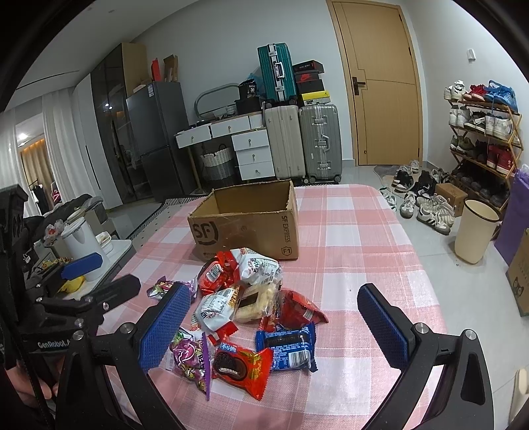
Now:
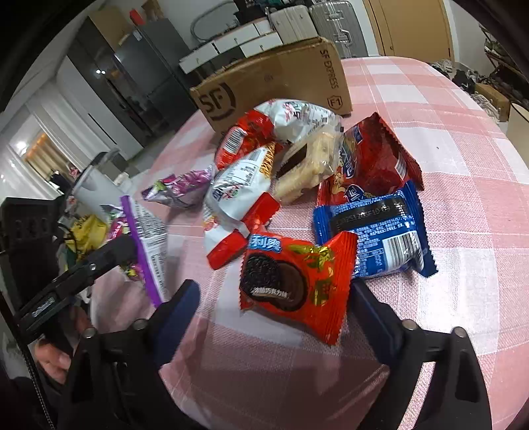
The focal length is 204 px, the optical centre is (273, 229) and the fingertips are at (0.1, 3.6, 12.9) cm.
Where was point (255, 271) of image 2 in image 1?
[222, 360]
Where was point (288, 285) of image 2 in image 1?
[238, 369]
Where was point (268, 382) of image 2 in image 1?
[224, 418]
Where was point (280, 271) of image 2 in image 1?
[235, 362]
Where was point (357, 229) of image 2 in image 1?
[276, 346]
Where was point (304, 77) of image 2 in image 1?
[267, 232]
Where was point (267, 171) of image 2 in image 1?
[233, 303]
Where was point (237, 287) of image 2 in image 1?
[210, 366]
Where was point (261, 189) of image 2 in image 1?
[228, 315]
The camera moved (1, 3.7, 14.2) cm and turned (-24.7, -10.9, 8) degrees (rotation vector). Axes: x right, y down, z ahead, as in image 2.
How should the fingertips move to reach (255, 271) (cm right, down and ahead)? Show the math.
Match in image 1: (222, 360)
Lens distortion: too large to triangulate
Depth by eye ≈ 12.4 cm
Right of the camera = (x - centre x) × depth / focal length = (255 - 273) × 12.4 / 204 = -1.1 cm
Down from the camera = (y - centre y) × depth / focal length = (271 - 229) × 12.4 / 204 = 2.6 cm
From the fingertips = (right, down, depth) - fingertips = (-1.1, 2.6, 12.4) - (0.1, 3.6, 12.9) = (-1.2, -1.0, -0.5) cm
If I closed now, would that point be between the fingertips? maybe
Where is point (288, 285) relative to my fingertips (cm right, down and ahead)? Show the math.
Match in image 1: (238, 369)
Lens distortion: too large to triangulate
Depth by eye ≈ 11.7 cm
Right of the camera ≈ 0.9 cm
Down from the camera ≈ 3.4 cm
From the fingertips = (right, down, depth) - fingertips = (0.9, 3.4, 11.7) - (0.1, 3.6, 12.9) = (0.8, -0.2, -1.2) cm
If I closed now, would that point be between the fingertips? yes
